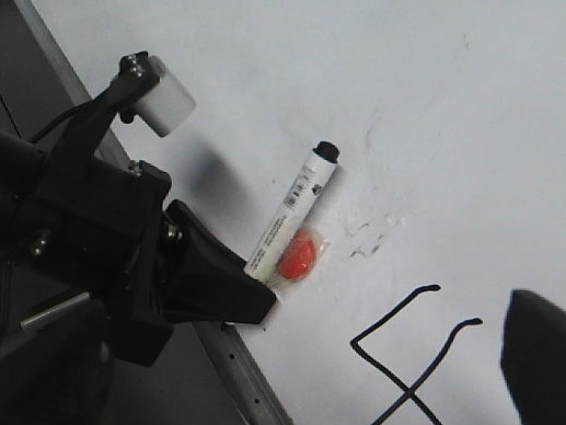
Which one's nearer, point [438, 346] or point [358, 211]?
Answer: Closer: point [438, 346]
Please report the distance between the lens and point [563, 107]. I need it in centimeters.
Answer: About 23.8cm from the camera.
What's the camera's distance to point [94, 422]? I need it in centimeters.
Answer: Estimated at 11.1cm.
From where this photo was taken, how far away is point [372, 383]? I need it in centimeters.
Answer: Close to 27.5cm.
I wonder if point [346, 138] is further away from the camera than point [404, 393]. Write 1 for yes and 0 for no.
Answer: 1
what's the real distance point [404, 393] to point [438, 346]
I need it in centimeters.
Answer: Straight line: 2.9cm.
